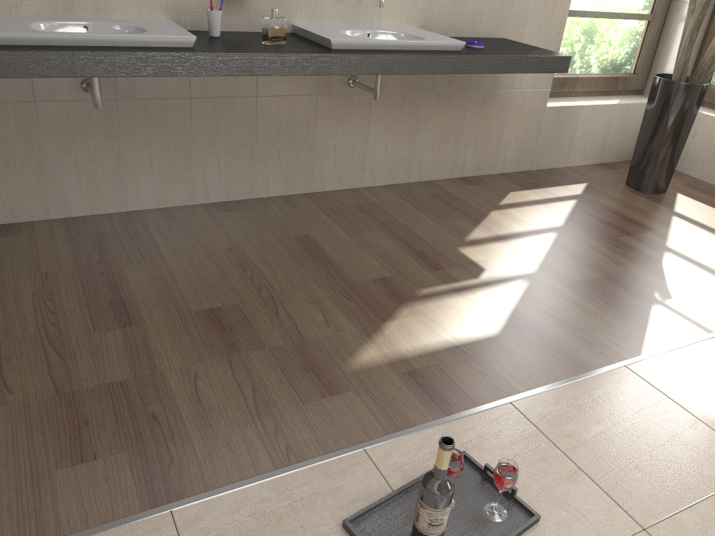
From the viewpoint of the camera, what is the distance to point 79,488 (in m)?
1.43

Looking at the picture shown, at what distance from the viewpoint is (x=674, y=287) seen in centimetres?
263

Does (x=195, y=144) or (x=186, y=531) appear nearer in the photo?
(x=186, y=531)

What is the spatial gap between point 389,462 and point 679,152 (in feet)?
9.54

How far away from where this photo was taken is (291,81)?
9.43ft

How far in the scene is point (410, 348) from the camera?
2.05 metres

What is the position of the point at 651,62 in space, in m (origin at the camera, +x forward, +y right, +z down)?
(4.18, 1.98, -1.39)

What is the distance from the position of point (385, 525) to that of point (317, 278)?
116 centimetres

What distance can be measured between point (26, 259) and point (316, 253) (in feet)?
3.63

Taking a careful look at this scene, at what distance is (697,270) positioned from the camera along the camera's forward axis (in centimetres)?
280

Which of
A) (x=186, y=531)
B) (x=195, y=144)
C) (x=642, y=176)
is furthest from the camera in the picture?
(x=642, y=176)

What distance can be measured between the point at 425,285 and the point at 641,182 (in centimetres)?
198

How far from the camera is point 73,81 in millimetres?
2450

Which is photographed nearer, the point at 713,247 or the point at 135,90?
the point at 135,90

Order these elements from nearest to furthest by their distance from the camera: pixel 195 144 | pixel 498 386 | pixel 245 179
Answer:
1. pixel 498 386
2. pixel 195 144
3. pixel 245 179

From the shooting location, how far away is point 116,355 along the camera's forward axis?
188 centimetres

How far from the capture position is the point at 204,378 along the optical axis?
5.97 ft

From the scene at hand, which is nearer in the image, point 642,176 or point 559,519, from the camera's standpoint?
point 559,519

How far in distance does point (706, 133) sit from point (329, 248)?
280 cm

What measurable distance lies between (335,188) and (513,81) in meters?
1.20

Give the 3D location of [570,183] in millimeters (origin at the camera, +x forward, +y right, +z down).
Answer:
(3716, 1276, -505)

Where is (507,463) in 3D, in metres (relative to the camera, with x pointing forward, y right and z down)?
(1.43, 0.35, 0.45)

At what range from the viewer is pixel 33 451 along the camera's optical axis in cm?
152
